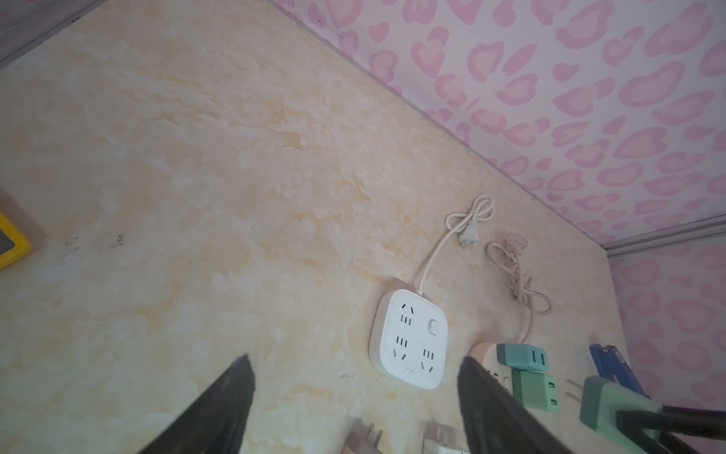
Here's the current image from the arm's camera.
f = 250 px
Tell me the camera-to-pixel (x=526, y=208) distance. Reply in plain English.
Approximately 58.8 cm.
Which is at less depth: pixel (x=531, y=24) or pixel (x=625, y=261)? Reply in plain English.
Going with pixel (x=531, y=24).
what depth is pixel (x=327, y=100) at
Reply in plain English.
Pixel (x=327, y=100) sits about 42.5 cm away.
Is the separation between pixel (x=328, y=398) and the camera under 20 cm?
no
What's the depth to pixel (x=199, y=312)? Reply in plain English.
Estimated at 25.5 cm.
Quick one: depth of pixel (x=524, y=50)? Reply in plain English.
42.9 cm, roughly.
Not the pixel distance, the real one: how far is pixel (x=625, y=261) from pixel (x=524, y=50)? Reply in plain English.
Looks like 64.7 cm.
